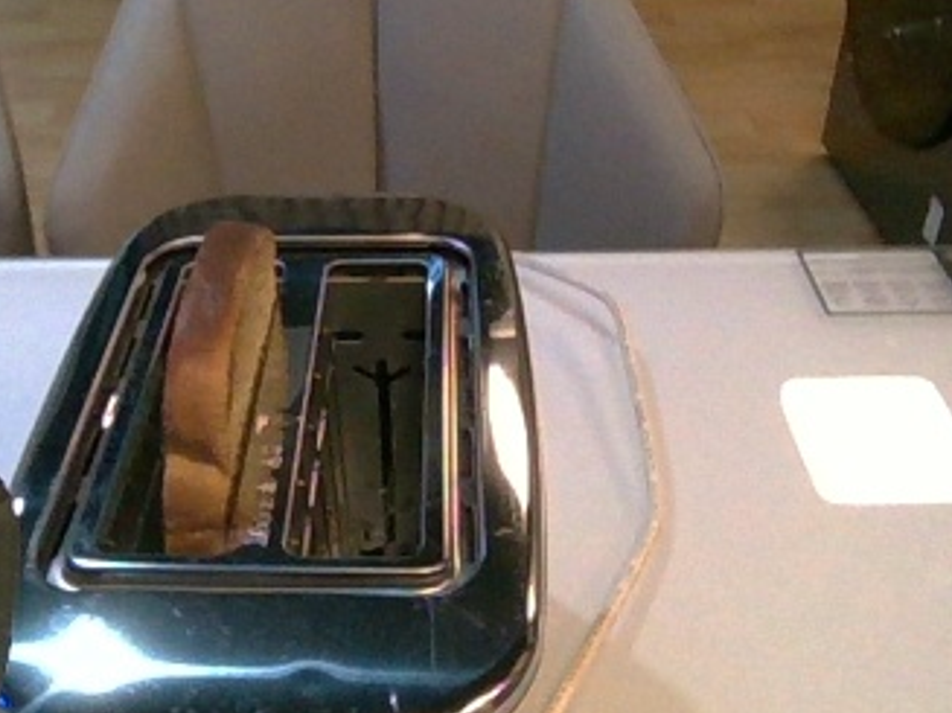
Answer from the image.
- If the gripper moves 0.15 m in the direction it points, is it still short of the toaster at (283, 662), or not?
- Nope.
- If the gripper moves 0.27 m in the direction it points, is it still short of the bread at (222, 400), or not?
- Nope.
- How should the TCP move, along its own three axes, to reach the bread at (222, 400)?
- Left 0.058 m, down 0.127 m and forward 0.189 m.
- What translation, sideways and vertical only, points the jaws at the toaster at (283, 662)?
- Left 0.036 m and down 0.156 m.
